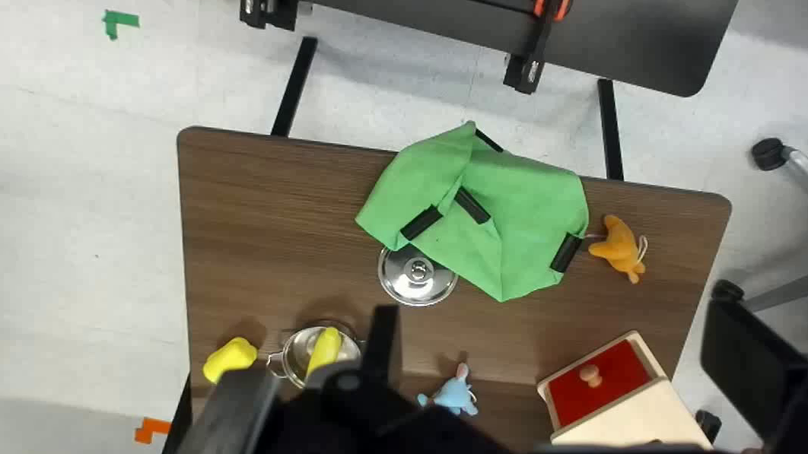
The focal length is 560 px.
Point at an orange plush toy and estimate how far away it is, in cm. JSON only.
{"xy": [619, 248], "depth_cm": 60.2}
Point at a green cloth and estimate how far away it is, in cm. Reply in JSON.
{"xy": [522, 223], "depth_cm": 60.7}
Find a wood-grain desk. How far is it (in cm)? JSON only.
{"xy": [278, 230], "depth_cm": 64.9}
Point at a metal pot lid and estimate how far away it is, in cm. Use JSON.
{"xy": [418, 281], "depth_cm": 66.8}
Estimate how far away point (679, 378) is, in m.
1.568
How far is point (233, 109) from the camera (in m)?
1.279
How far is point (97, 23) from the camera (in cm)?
121.3
